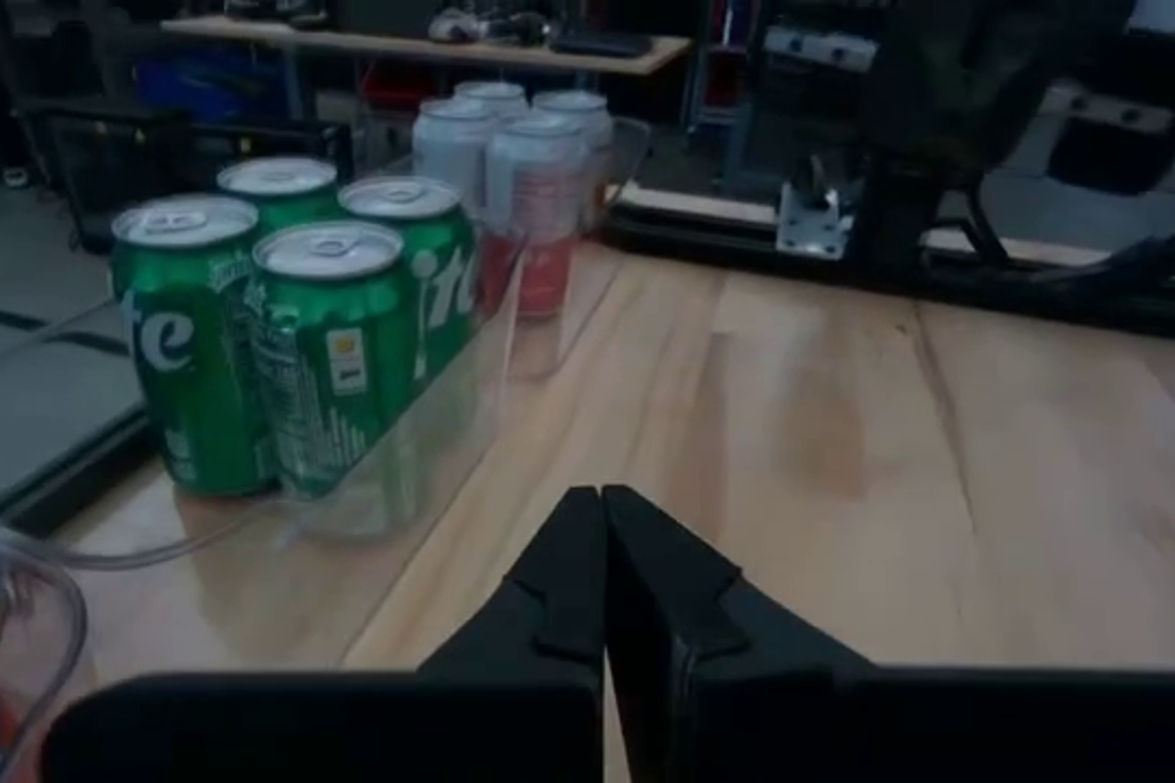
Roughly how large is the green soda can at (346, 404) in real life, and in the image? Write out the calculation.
Actual size ≈ 12.5 cm
Opposite edges: (320, 226), (365, 533)
Size in the image = √((365 - 320)² + (533 - 226)²) = 310 px
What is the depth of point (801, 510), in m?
0.34
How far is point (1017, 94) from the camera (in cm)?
28.4
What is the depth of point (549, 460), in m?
0.36
